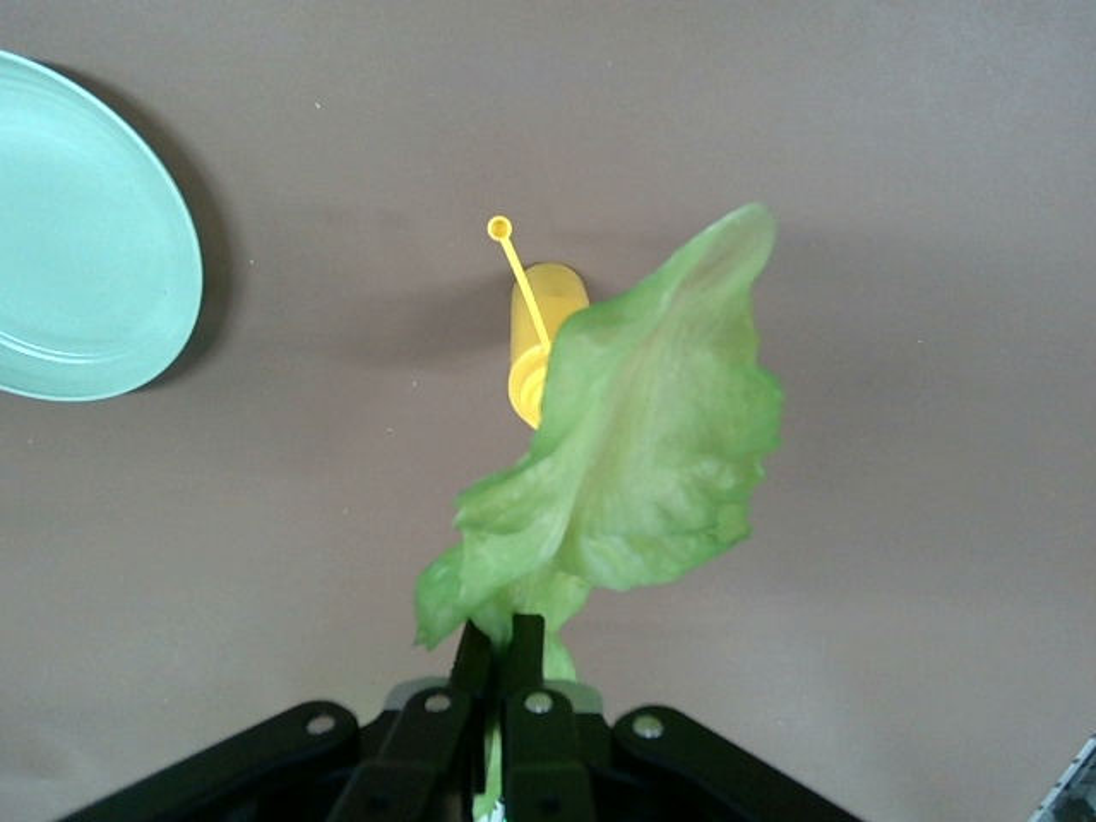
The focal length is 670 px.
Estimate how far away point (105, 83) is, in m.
0.360
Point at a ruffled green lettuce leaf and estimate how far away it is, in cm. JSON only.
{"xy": [634, 446], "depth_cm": 13.3}
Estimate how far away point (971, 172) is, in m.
0.402
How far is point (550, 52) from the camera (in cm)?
36.3
